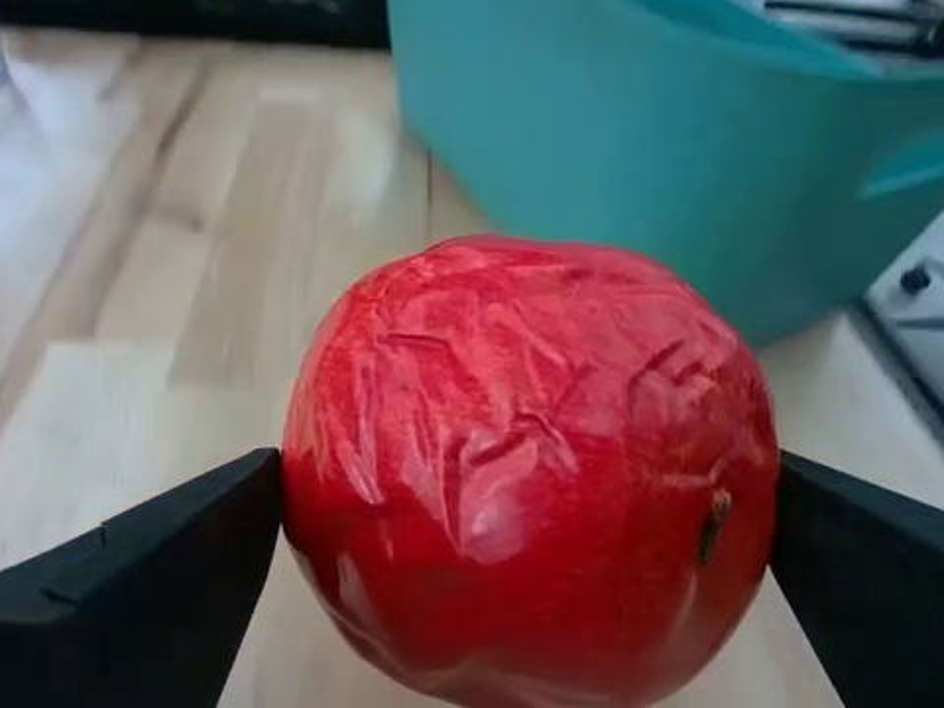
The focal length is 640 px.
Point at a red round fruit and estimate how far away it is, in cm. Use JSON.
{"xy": [531, 459], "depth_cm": 7.7}
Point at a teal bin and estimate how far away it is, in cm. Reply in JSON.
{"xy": [663, 128], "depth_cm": 17.3}
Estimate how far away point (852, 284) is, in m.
0.25
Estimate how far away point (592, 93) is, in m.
0.19
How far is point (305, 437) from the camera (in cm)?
9.4
